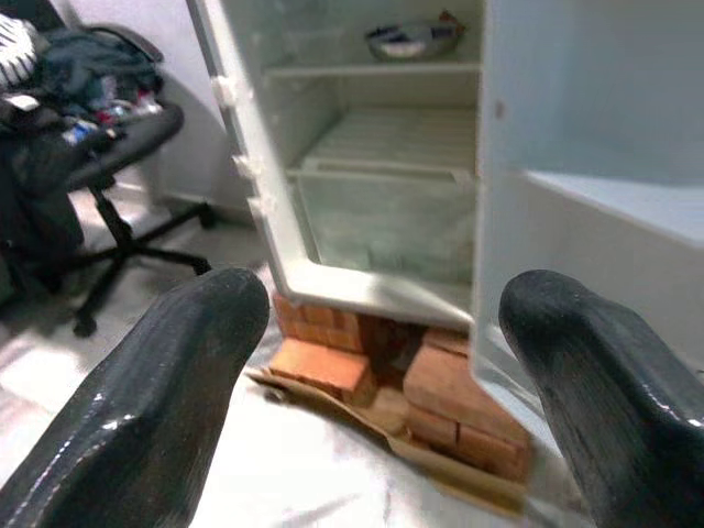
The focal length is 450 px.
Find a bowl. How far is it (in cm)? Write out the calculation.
Location: (409, 41)
Opposite edges: (369, 47), (460, 34)
Size in the image = √((460 − 369)² + (47 − 34)²) = 92 px
Real size ≈ 13.1 cm
Distance from the camera = focal length × real size ÷ size in the image = 450 × 13.1 ÷ 92 = 64.1 cm
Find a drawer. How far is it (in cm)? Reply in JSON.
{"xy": [385, 220], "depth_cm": 82.2}
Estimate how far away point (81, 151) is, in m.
1.011
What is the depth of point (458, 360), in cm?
78.7
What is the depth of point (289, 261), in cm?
88.6
